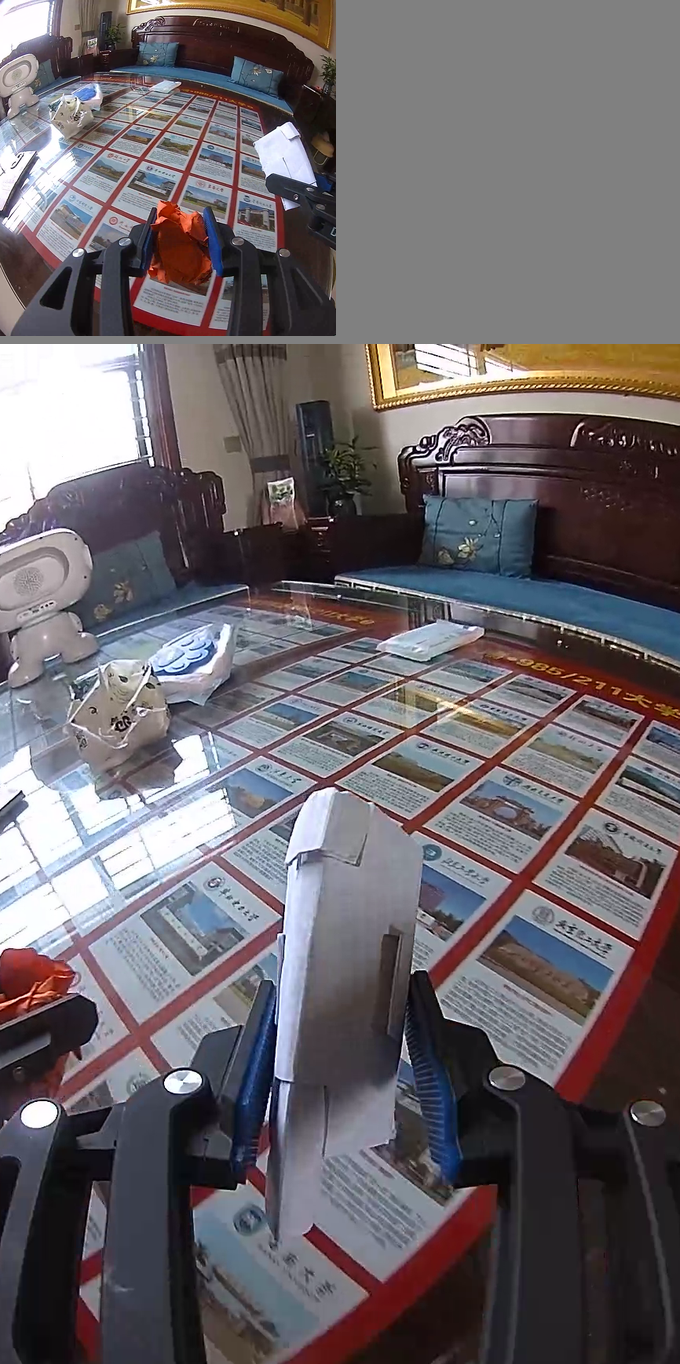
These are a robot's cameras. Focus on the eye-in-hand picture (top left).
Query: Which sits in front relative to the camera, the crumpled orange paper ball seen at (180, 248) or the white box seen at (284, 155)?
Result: The crumpled orange paper ball
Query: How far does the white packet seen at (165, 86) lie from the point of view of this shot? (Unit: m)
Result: Approx. 0.55 meters
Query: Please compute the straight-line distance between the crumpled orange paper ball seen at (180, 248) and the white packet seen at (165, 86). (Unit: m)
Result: Approx. 0.59 meters
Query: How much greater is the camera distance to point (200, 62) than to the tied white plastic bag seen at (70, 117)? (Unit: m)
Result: Approx. 1.11 meters
